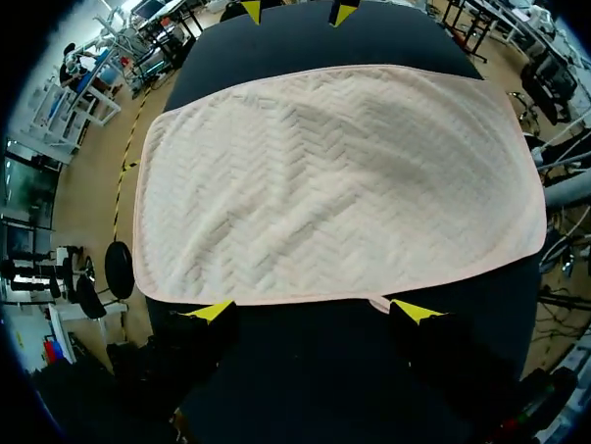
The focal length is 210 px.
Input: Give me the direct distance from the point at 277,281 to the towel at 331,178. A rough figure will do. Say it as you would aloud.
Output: One hundred thirty-three millimetres
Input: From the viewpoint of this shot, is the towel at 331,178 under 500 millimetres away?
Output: Yes
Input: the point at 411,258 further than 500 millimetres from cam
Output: No
